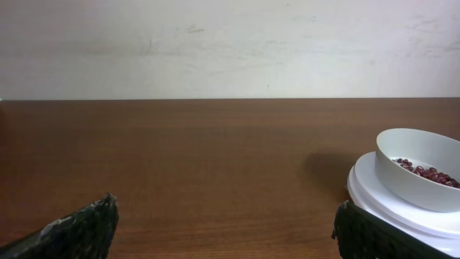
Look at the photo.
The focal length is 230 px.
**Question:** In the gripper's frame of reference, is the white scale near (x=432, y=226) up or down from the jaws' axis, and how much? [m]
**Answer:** Go 0.131 meters down.

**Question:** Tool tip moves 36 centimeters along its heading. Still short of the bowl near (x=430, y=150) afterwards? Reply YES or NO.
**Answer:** NO

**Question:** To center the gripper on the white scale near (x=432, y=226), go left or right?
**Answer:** Right, judging by the image.

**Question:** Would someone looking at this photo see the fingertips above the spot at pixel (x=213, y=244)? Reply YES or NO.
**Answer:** YES.

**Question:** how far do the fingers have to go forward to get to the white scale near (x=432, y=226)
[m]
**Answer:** Approx. 0.109 meters.

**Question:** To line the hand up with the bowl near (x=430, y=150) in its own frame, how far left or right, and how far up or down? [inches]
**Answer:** The gripper should go 10.9 inches to the right and 3.7 inches down.

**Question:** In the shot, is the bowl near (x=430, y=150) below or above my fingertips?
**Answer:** In the shot, the bowl near (x=430, y=150) is above the fingertips.

